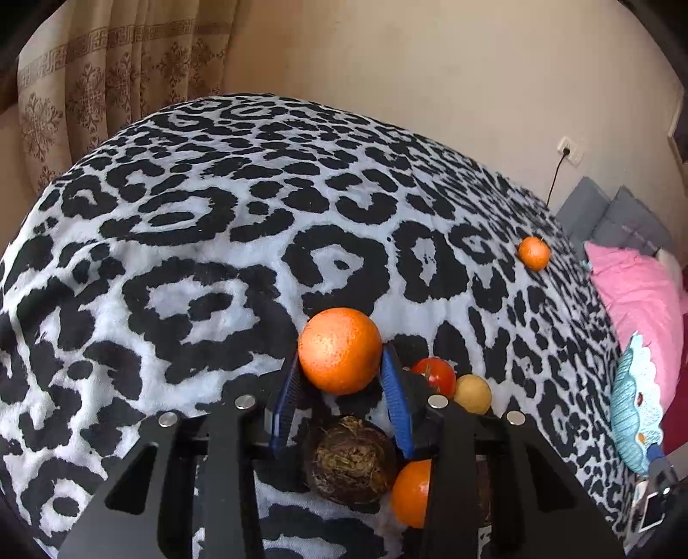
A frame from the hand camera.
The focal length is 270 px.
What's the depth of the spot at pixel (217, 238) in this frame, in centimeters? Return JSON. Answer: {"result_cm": 14.8}
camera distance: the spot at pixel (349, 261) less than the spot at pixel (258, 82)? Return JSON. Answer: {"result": true}
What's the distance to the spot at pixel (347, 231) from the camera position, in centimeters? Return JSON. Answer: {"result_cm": 18.5}
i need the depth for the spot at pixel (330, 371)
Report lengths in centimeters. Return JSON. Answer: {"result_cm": 10.1}
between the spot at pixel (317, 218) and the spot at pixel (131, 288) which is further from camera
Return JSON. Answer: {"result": "spot at pixel (317, 218)"}
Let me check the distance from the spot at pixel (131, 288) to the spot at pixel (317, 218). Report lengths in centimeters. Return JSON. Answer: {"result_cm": 13.2}
